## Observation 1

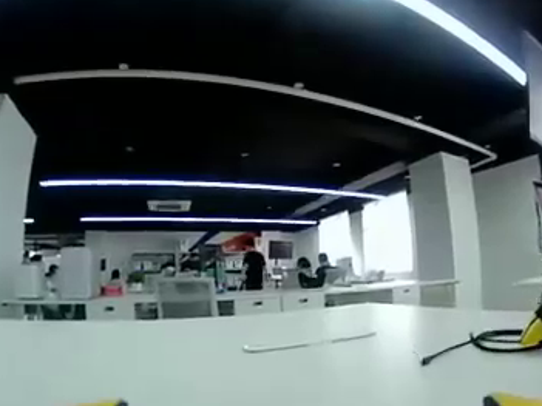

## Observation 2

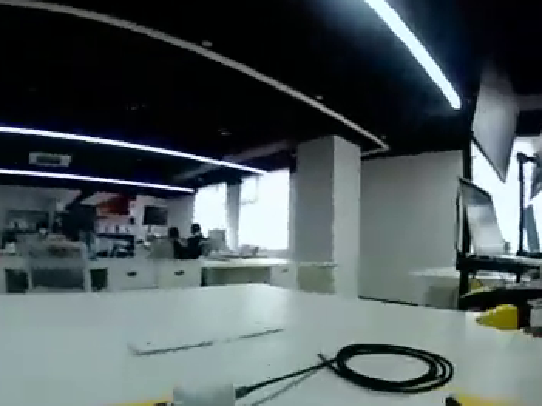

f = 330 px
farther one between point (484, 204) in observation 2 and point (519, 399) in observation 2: point (484, 204) in observation 2
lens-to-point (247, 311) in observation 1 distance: 2.59 m
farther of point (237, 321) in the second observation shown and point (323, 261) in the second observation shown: point (323, 261) in the second observation shown
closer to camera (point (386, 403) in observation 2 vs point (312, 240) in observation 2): point (386, 403) in observation 2
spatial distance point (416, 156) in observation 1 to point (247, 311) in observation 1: 3.97 m
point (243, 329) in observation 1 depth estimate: 0.85 m
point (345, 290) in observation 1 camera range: 3.13 m
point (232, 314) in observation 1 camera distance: 2.57 m
